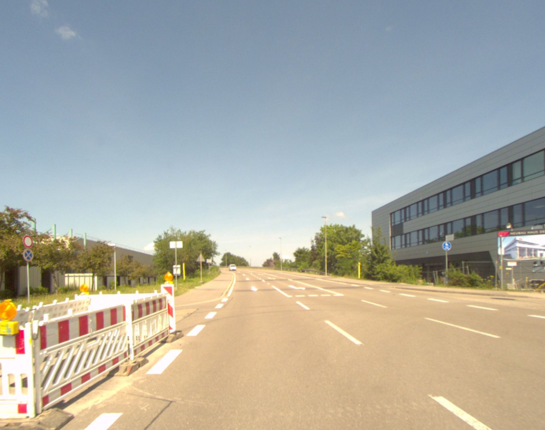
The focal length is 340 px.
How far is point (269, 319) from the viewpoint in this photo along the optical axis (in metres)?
10.9

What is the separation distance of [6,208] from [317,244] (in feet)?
166

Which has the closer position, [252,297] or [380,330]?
[380,330]

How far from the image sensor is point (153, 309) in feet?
21.5

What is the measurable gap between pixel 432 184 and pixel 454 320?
44.1 m

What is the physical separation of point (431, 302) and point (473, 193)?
1223 inches

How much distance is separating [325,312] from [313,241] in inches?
2092

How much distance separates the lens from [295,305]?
1517cm

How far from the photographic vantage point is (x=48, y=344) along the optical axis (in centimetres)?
361

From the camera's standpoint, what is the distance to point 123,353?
5.14m

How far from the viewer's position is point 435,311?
41.8 feet

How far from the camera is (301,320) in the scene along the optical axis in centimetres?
1057

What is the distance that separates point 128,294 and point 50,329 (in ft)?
42.6

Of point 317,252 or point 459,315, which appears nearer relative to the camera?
point 459,315

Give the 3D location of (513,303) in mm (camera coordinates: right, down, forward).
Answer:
(11257, 4206, 15818)

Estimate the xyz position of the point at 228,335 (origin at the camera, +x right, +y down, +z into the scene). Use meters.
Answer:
(-1.16, 3.11, 8.43)

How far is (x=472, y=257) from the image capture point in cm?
4063

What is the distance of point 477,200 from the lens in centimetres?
4077

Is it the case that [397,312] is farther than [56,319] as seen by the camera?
Yes

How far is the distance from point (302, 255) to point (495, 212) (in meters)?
42.3

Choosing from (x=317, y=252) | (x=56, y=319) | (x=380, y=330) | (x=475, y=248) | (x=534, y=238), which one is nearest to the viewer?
(x=56, y=319)

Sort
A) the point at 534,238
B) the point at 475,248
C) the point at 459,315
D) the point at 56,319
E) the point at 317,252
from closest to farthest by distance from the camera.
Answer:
1. the point at 56,319
2. the point at 459,315
3. the point at 534,238
4. the point at 475,248
5. the point at 317,252

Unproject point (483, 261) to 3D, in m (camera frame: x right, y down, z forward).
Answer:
(23.69, 5.37, 38.74)
